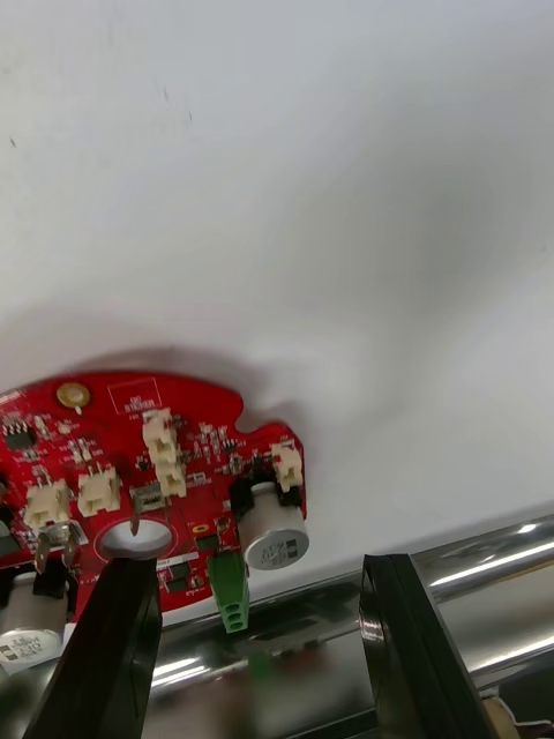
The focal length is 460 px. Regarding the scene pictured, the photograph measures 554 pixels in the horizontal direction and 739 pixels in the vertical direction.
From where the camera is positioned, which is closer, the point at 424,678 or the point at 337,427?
the point at 424,678

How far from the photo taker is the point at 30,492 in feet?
0.323

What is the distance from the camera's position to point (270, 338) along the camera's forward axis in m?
0.110

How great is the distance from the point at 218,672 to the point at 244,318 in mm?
112

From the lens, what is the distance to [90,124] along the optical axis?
86 millimetres

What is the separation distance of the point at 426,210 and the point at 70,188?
0.078m

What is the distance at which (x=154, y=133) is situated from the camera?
88 millimetres

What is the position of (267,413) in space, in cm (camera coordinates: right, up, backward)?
(0.0, -1.4, -11.8)

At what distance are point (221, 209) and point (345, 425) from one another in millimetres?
65

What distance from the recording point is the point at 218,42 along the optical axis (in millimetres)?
85

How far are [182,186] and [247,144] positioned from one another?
0.016 meters

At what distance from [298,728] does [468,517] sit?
82 millimetres

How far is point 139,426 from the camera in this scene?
3.82 inches

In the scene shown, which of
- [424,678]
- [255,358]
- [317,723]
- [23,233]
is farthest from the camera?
[317,723]

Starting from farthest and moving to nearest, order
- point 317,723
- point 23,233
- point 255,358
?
point 317,723, point 255,358, point 23,233

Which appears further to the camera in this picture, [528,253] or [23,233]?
[528,253]

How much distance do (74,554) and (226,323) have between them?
70mm

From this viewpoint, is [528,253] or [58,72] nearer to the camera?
[58,72]

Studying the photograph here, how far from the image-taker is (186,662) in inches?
5.53

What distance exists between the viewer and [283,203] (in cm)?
9.8

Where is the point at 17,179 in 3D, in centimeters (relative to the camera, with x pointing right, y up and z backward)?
(-4.8, 3.5, -8.7)

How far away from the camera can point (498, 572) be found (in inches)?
5.97

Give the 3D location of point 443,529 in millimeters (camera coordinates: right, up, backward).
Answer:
(59, -57, -150)
